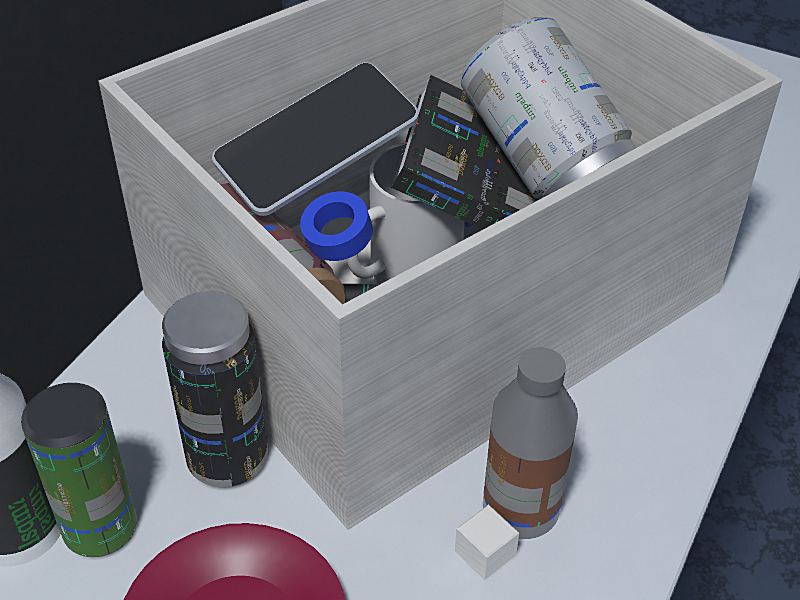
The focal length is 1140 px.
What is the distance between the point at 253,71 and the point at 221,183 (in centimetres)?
10.3

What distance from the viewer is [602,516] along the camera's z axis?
826 millimetres

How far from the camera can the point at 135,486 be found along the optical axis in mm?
841

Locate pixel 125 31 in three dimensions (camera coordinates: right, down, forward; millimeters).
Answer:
(-309, -303, 1279)

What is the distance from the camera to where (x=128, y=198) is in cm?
89.4

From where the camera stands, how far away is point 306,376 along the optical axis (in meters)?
0.746

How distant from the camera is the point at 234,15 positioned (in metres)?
1.471

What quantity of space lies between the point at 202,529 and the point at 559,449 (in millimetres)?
265

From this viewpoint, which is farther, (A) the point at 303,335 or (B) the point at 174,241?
(B) the point at 174,241

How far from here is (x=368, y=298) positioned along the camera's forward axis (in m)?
0.672

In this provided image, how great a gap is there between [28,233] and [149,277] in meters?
0.367

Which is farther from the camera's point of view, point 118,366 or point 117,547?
point 118,366

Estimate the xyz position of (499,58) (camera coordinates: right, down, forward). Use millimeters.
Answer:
(75, -183, 860)

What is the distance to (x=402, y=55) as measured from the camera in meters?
0.998

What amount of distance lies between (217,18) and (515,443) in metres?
0.886

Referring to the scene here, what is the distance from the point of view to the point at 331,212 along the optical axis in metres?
0.878

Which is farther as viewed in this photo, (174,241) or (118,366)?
(118,366)

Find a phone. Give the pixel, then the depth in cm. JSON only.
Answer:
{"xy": [314, 138], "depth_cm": 89.1}
